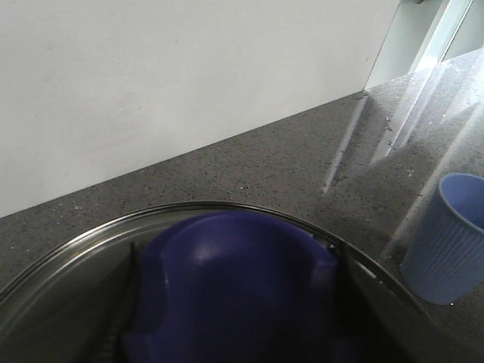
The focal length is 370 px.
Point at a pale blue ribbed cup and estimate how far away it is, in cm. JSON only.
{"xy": [442, 265], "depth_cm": 32.0}
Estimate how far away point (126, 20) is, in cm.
31.0
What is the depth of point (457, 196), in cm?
34.1
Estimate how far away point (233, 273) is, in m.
0.110
